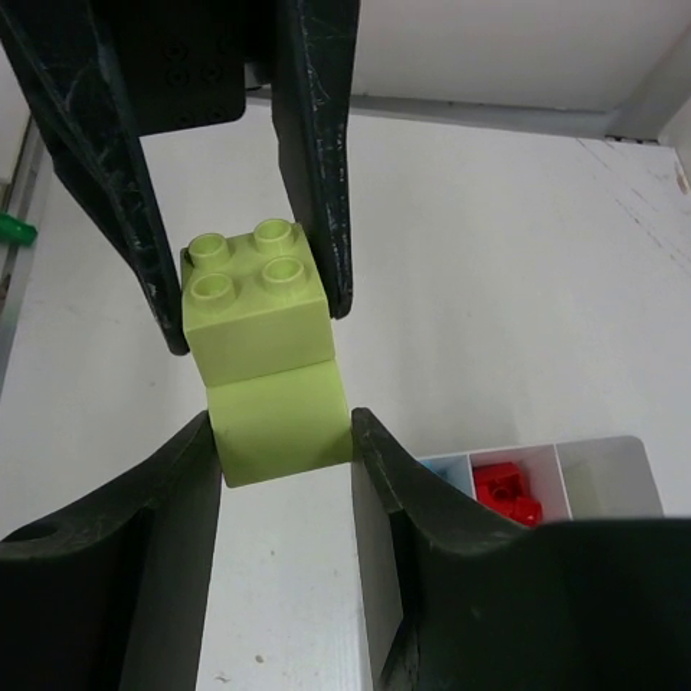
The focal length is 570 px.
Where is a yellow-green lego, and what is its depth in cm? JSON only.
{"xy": [255, 301], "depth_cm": 12.4}
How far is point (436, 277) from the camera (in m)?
0.545
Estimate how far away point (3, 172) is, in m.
0.526
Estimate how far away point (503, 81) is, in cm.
71.0
